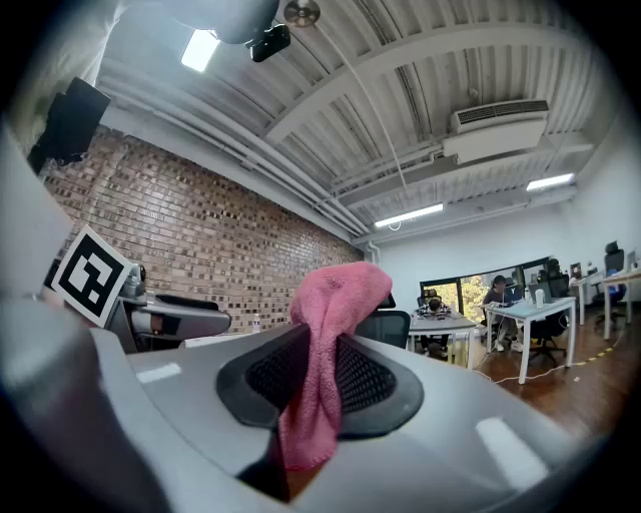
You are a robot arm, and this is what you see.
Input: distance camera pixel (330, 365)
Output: 0.09 meters
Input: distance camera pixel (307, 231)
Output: 2.35 meters
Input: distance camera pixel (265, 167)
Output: 1.59 meters
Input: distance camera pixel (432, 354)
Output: 1.89 meters
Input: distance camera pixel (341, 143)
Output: 1.66 meters
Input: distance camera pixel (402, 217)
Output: 2.29 meters
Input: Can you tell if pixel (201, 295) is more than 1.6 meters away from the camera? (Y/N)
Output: N
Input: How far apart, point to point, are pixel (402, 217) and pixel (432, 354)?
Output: 2.36 meters
